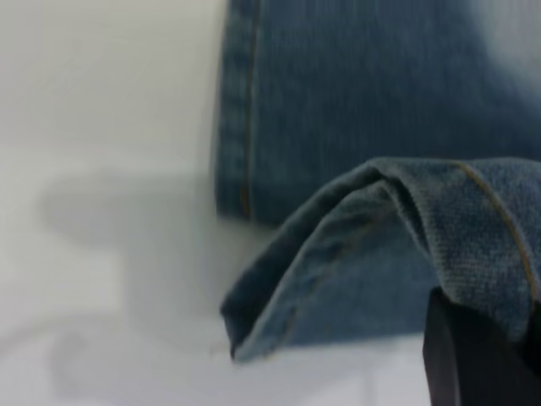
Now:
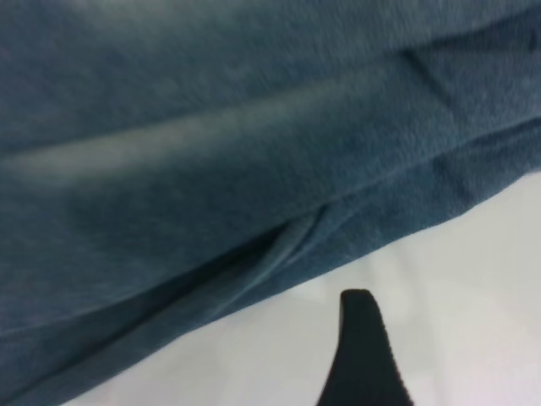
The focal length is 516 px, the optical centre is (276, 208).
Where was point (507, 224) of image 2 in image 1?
out of view
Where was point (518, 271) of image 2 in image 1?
out of view
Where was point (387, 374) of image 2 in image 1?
on the gripper
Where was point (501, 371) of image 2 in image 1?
out of view
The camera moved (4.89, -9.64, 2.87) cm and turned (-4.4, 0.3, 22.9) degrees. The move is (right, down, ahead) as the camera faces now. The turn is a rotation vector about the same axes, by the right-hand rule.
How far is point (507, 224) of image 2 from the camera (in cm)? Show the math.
Same point in image 1: out of view, so can't triangulate
Estimated depth ~ 23.4 cm
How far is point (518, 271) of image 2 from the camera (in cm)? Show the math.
Same point in image 1: out of view, so can't triangulate
Estimated depth ~ 23.2 cm
